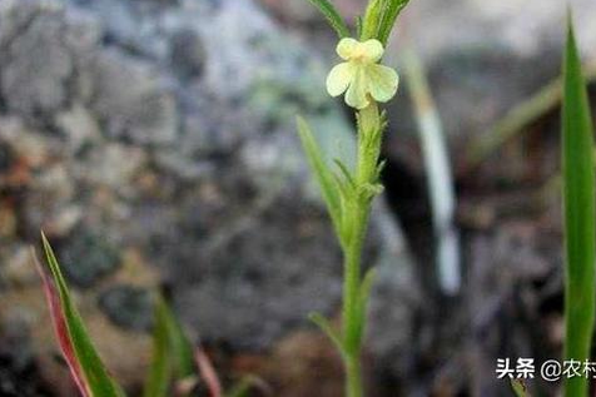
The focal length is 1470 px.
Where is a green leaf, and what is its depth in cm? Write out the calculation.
Location: (322, 175)
Opposite edges: (299, 117), (343, 234)
Size in the image = sqrt((343 - 299)^2 + (234 - 117)^2) = 125 px
Real size: about 1.4 cm
Depth = focal length * real size / size in the image = 1470 * 1.4 / 125 = 16.5 cm
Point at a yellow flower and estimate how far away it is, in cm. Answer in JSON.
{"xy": [362, 74], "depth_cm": 14.8}
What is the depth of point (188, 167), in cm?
20.2
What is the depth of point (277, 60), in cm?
21.9
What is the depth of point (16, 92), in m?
0.196
